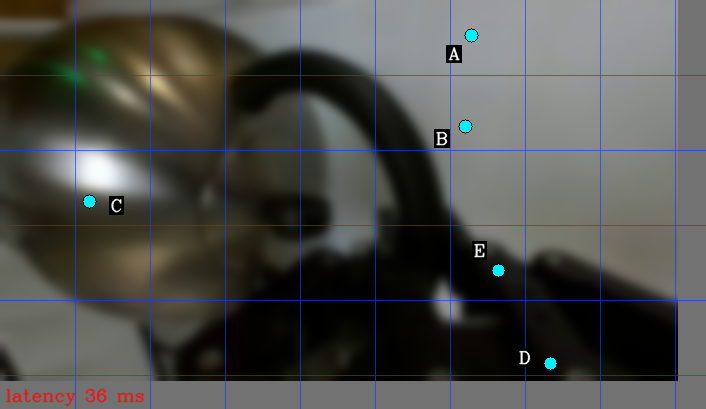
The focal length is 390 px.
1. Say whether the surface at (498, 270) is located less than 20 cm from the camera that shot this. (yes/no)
yes
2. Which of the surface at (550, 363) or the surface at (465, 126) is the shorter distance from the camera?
the surface at (550, 363)
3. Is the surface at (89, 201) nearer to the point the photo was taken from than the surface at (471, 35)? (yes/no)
yes
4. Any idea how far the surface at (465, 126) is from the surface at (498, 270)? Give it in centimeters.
39.1 cm
